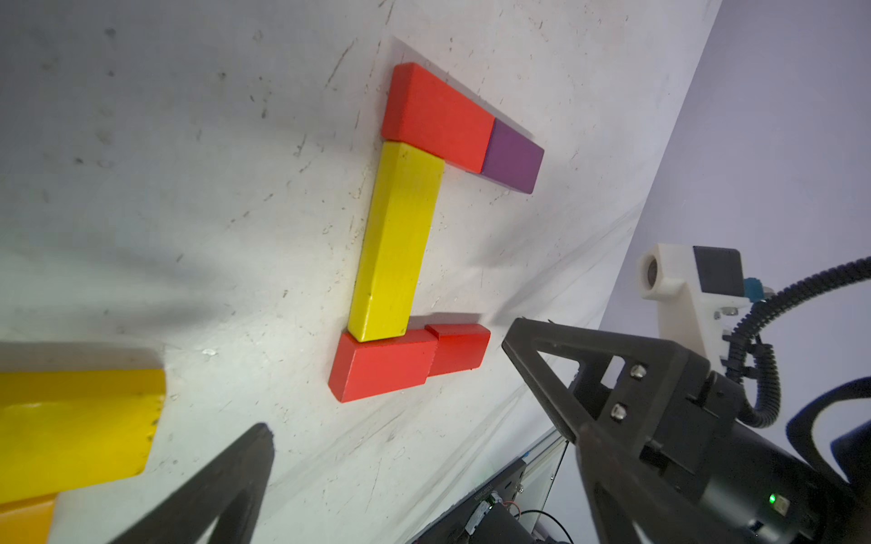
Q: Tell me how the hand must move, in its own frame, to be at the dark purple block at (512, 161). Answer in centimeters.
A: You'd move 5 cm to the right, 6 cm up and 13 cm forward.
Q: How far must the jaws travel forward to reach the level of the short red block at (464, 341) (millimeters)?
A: 106 mm or so.
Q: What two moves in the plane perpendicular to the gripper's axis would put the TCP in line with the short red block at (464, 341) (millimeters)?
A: The in-plane displacement from the gripper axis to the short red block at (464, 341) amounts to 25 mm to the right and 50 mm down.
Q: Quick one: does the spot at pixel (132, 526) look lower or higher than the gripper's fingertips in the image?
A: The spot at pixel (132, 526) is lower in the image.
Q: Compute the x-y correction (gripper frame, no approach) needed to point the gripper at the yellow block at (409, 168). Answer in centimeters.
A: In the gripper's own frame, pointing the fingers straight at the yellow block at (409, 168) calls for a shift of 1 cm to the left and 6 cm up.
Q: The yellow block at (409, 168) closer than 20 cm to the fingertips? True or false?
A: True
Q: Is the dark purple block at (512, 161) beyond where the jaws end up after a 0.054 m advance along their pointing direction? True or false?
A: True
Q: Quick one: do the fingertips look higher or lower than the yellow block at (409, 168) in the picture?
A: The fingertips are lower in the picture.
